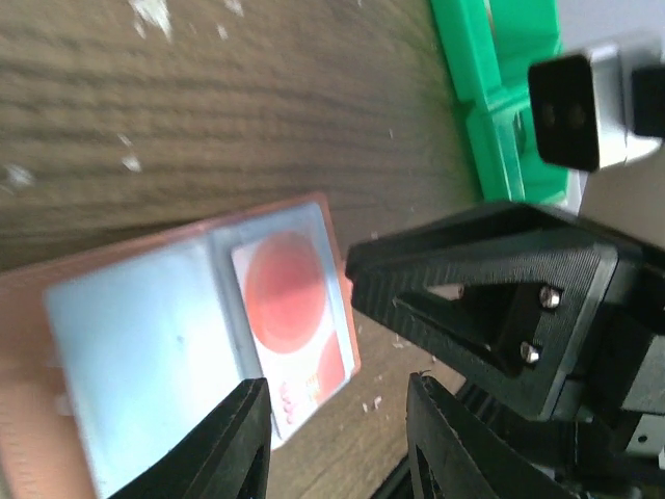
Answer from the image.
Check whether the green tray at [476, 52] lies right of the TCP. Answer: Yep.
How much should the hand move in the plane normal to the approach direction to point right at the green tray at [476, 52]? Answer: Right by 12 cm / up by 8 cm.
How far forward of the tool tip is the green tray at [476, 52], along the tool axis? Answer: About 31 cm.
